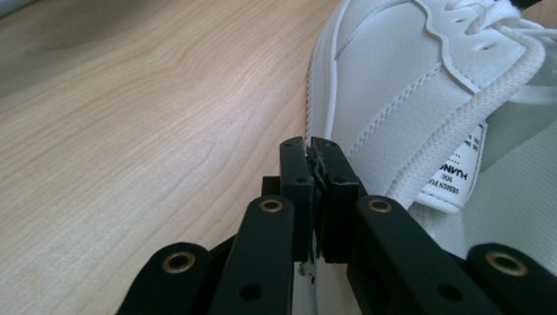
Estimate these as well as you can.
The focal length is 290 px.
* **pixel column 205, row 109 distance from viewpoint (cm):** 15.8
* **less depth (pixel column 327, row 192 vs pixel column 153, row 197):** pixel column 327, row 192
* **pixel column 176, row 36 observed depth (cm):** 16.8
